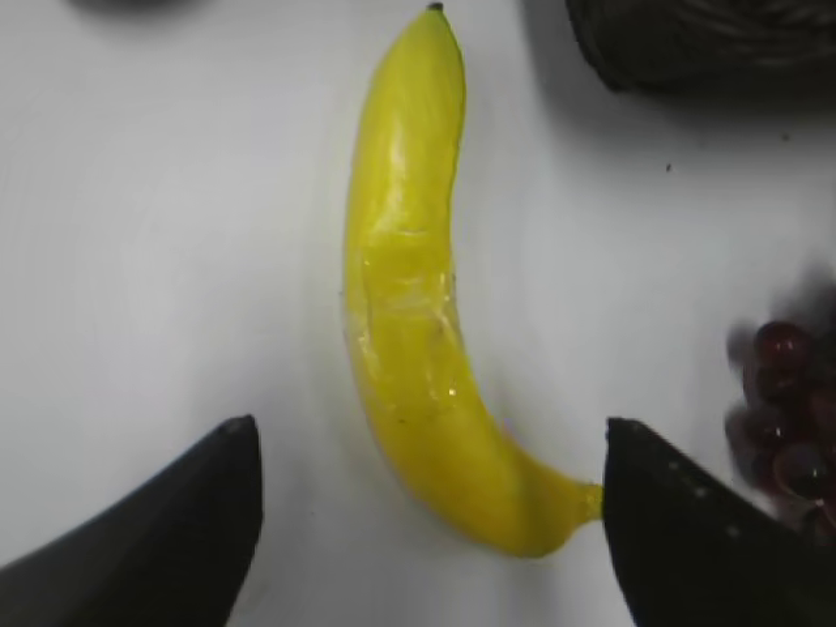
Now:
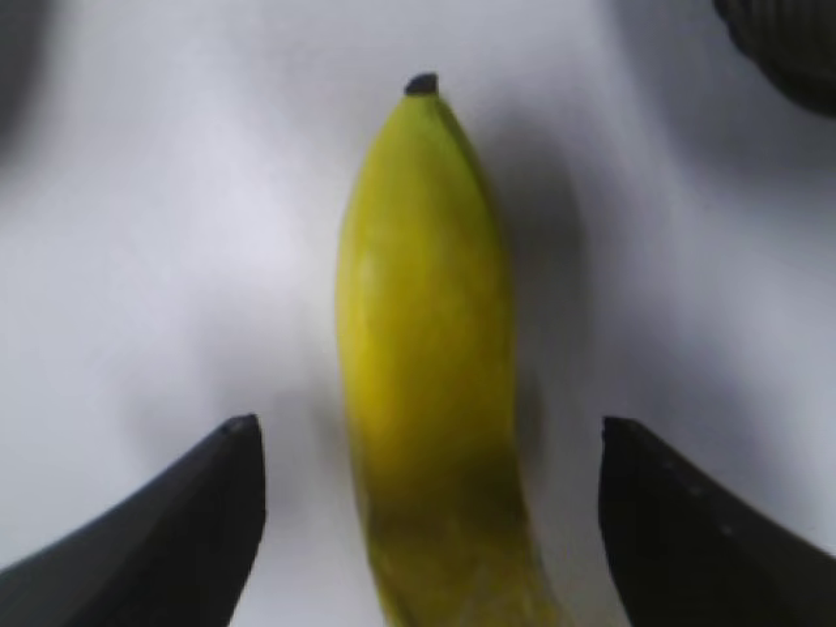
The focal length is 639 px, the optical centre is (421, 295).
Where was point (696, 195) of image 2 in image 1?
[560, 128]
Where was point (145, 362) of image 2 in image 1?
[207, 153]
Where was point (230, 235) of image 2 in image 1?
[287, 86]
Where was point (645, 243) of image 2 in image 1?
[531, 149]
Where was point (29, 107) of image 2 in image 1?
out of view
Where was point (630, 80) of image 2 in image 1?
[530, 59]
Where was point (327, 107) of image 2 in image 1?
[364, 29]
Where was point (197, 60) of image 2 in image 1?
out of view
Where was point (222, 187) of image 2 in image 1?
[291, 57]
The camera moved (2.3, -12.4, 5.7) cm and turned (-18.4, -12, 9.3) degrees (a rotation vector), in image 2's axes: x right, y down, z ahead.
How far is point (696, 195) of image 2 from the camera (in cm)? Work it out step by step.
Same point in image 1: (560, 128)
Lens distortion: small
With the camera's turn undone = (560, 128) rotated by (18.4, 12, -9.3) degrees = (691, -184)
Shift in y = -184 - 195 = -379 px
Pixels from centre = -184 - 295 = -479 px
Depth = (focal length * move down - pixels from centre * move ahead) / shift = (639 * (-12.4) - (-479) * 5.7) / (-379) = (-7923.6 - (-2730.3)) / (-379) = -5193.3 / (-379) = 13.7 cm
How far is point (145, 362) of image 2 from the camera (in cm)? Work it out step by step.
Same point in image 1: (207, 153)
Lens distortion: small
With the camera's turn undone = (207, 153) rotated by (18.4, 12, -9.3) degrees = (293, -42)
Shift in y = -42 - 362 = -404 px
Pixels from centre = -42 - 295 = -337 px
Depth = (focal length * move down - pixels from centre * move ahead) / shift = (639 * (-12.4) - (-337) * 5.7) / (-404) = (-7923.6 - (-1920.9)) / (-404) = -6002.7 / (-404) = 14.9 cm
